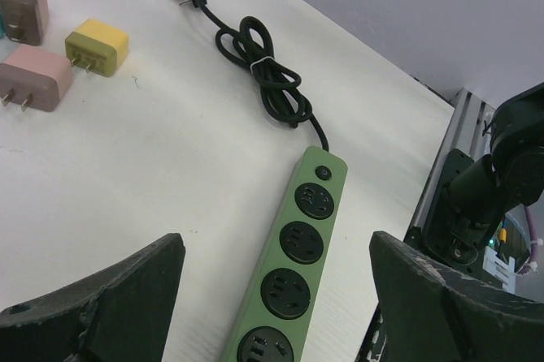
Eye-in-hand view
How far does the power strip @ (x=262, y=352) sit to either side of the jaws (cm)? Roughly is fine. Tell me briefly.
Should be 1 centimetre to the left.
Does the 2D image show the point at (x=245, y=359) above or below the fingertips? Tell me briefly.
In the 2D image, the point at (x=245, y=359) is below the fingertips.
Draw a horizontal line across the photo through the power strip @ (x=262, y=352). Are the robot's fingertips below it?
No.
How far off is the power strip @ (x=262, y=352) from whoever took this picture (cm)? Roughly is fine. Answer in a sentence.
I'd say 22 centimetres.
